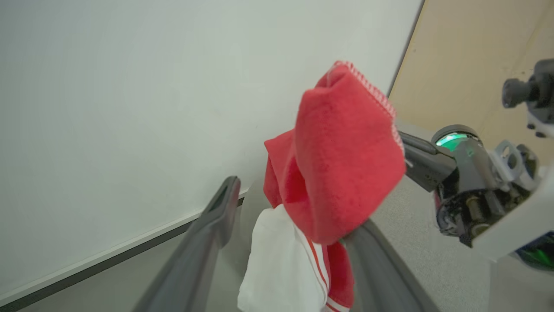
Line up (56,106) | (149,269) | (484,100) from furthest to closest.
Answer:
(484,100) → (149,269) → (56,106)

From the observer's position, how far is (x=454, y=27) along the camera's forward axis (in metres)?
1.020

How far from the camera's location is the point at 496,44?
92.2 cm

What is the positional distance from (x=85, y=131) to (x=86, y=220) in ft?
0.773

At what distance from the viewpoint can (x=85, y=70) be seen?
396mm

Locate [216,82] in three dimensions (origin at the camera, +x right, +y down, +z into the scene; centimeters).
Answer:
(-17.4, -23.4, 60.0)

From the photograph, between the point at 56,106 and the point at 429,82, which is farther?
the point at 429,82

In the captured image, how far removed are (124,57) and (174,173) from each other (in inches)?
12.62

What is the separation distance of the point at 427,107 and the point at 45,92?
1.559 meters

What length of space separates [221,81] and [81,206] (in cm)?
47.6

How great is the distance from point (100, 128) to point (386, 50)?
4.613 feet

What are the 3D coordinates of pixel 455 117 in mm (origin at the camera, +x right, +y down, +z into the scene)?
(965, -256, 1116)

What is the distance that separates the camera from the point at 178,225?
2.378ft

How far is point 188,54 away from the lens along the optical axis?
1.691 ft

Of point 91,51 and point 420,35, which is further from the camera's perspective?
point 420,35

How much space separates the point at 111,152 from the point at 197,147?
0.721ft

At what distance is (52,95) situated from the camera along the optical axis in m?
0.376

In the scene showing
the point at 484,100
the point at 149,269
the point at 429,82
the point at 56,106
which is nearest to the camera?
the point at 56,106

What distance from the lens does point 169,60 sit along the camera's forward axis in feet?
1.617

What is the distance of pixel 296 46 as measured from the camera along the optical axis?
2.431ft

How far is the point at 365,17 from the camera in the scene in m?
0.938

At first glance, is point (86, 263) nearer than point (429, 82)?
Yes

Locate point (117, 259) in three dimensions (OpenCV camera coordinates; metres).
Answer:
(-0.479, 0.283, 0.614)
